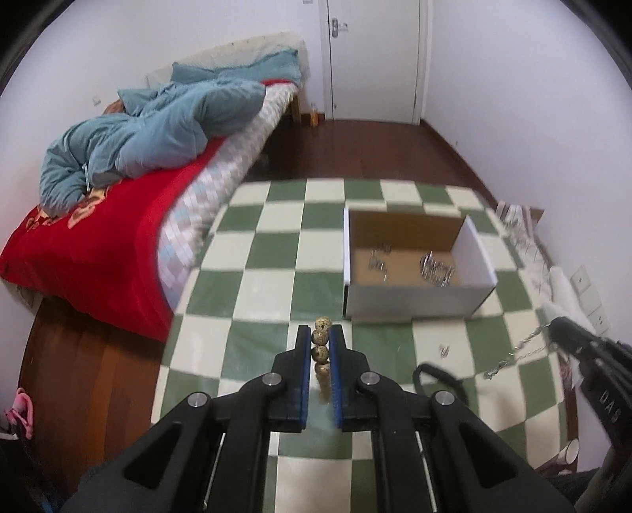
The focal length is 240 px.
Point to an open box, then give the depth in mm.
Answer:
(414, 304), 259 mm

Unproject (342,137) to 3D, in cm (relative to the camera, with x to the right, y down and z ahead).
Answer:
(19.4, -103.9, 173.0)

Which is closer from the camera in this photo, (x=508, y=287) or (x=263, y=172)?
(x=508, y=287)

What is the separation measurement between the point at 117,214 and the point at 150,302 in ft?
0.719

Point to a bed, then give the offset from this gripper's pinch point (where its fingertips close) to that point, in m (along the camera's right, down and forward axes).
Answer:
(118, 245), offset (-0.392, -0.080, 0.224)

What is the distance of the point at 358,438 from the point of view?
0.662 ft

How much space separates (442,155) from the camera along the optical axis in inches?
60.98

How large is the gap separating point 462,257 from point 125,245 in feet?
1.902

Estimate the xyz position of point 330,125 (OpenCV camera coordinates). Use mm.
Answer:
(107, -1309, 1945)

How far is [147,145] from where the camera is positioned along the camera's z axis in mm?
421

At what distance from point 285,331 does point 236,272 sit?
0.123 meters

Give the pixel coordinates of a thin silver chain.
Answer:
[517,351]

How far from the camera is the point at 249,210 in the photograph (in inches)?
17.12

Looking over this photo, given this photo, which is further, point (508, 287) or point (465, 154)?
point (465, 154)

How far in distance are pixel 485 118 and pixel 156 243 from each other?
164.9cm

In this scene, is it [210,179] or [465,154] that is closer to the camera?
[210,179]

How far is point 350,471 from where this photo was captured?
17.9cm

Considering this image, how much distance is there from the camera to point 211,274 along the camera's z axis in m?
0.343

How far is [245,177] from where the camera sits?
2.105 ft

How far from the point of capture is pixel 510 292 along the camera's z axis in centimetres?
29.4
